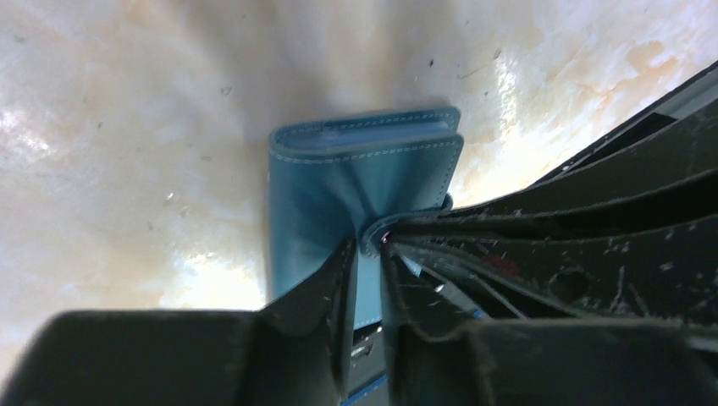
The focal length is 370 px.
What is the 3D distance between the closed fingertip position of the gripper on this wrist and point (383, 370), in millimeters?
158

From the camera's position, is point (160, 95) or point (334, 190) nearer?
point (160, 95)

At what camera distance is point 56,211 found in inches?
4.11

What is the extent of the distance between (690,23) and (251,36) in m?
0.23

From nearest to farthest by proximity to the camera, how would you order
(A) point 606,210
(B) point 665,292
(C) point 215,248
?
1. (B) point 665,292
2. (A) point 606,210
3. (C) point 215,248

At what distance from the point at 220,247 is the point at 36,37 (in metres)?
0.08

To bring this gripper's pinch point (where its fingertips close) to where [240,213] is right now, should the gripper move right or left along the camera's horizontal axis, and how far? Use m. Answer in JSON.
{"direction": "left", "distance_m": 0.045}

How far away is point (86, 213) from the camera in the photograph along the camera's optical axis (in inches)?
4.28

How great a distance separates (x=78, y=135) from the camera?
0.314 feet

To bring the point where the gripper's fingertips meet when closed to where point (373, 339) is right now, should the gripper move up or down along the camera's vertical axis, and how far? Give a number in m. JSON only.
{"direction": "down", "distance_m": 0.069}

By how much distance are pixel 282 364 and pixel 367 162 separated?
3.48 inches

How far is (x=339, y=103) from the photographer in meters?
0.12

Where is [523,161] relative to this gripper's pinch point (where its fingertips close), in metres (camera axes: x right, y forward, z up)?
(0.085, 0.046, 0.042)

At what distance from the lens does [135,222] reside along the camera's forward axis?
0.12 metres

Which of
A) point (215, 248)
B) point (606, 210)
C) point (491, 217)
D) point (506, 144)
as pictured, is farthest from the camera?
point (506, 144)

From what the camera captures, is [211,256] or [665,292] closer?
[665,292]

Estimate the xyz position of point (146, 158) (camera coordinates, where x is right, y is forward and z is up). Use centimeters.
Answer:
(-6.4, 10.7, 1.3)

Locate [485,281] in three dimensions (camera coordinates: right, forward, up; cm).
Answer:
(3.8, 11.6, -2.5)

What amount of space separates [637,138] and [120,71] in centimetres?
29.0

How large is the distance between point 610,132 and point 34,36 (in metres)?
0.26

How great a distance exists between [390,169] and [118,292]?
0.351 ft

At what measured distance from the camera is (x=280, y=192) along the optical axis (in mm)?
125

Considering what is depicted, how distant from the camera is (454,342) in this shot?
1.51 inches

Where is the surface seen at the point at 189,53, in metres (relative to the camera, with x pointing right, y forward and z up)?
(-0.047, 0.096, 0.040)

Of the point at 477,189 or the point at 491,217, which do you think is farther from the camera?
the point at 477,189

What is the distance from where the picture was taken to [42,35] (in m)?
0.08

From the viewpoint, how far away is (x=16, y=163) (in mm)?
93
